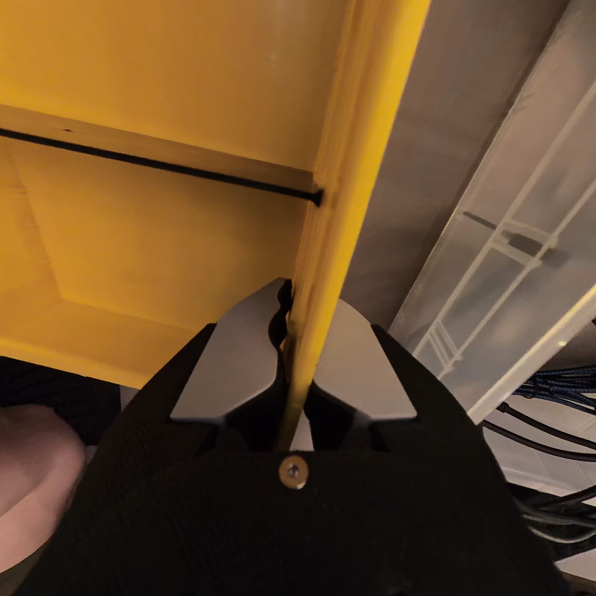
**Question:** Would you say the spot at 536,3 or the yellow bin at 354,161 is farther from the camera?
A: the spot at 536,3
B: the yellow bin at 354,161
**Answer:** A

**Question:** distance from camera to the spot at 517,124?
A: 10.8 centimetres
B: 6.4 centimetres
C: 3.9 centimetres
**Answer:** A

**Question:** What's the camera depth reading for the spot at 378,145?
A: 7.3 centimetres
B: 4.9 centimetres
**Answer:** B

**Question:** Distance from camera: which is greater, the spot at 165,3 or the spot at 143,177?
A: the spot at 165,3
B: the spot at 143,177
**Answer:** B

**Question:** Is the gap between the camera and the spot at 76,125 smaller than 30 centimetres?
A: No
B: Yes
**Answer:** B

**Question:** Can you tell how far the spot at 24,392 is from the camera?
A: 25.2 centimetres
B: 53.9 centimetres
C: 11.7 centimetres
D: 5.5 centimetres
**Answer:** A

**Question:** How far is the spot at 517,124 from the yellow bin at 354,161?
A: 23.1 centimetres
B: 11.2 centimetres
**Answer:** B

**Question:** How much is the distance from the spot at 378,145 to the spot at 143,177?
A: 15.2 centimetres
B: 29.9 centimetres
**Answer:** A

